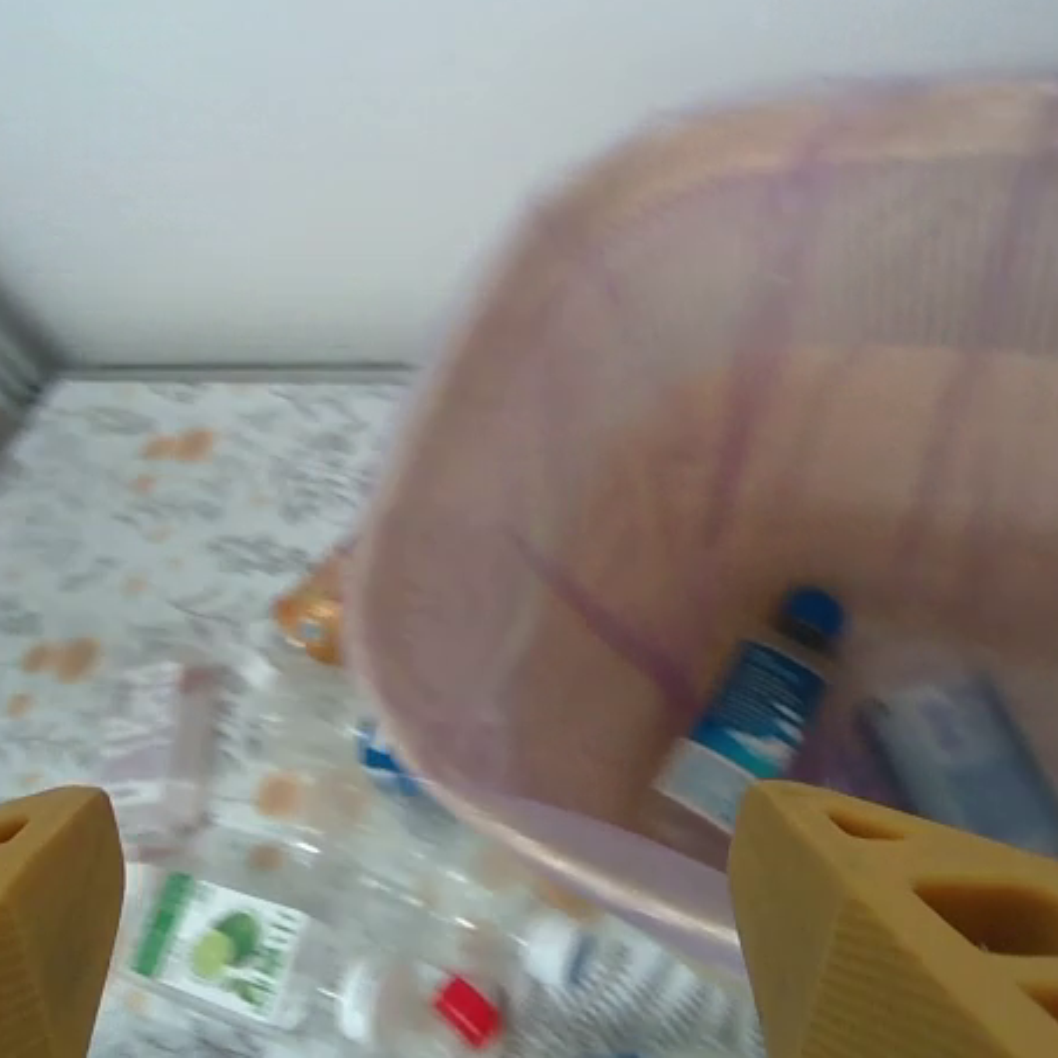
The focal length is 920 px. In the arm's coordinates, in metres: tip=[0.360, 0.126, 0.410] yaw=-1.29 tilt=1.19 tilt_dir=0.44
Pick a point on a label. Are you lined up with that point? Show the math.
Label: pixel (218, 942)
Where the gripper would land if it went straight down: below the image
Error right in the image ≈ -0.249 m
Error up in the image ≈ 0.096 m
Image right, in the arm's axes = (cos(yaw), sin(yaw)) = (cos(-1.29), sin(-1.29)) = (0.277, -0.961)
Image up, in the arm's axes = (-sin(yaw), cos(yaw)) = (0.961, 0.277)
Move = error right × image right + error up × image up = -0.249 × (0.277, -0.961) + 0.096 × (0.961, 0.277) = (0.023, 0.266) m
Goal = tip + move = (0.360, 0.126) + (0.023, 0.266) = (0.383, 0.392) m
Length of the move = √(0.023² + 0.266²) = 0.267 m
Lined up (within 0.02 m)? 0.267 ≥ 0.02, so no
